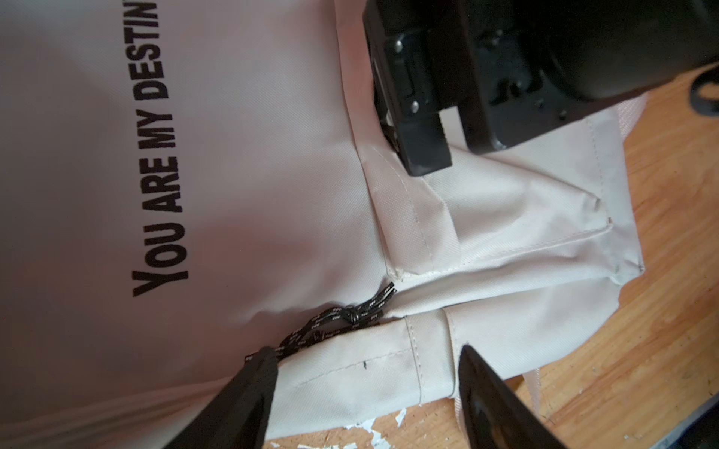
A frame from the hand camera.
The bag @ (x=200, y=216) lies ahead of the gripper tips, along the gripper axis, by 0.069 meters.
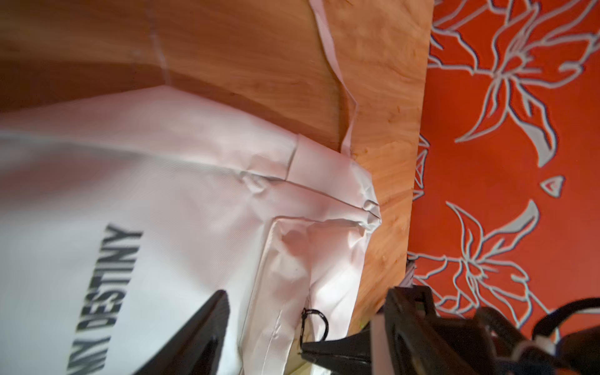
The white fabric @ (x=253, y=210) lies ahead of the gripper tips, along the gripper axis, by 0.101 meters.
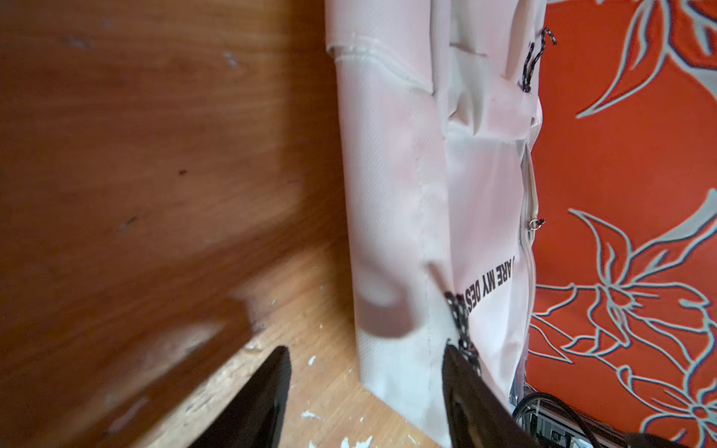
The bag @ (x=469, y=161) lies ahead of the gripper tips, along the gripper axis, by 0.116 meters.
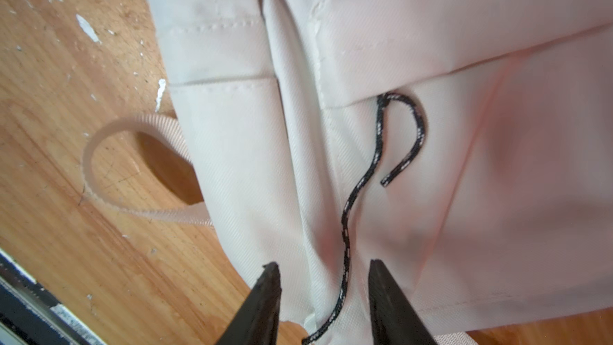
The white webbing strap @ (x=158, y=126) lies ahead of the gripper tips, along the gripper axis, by 0.069 meters.
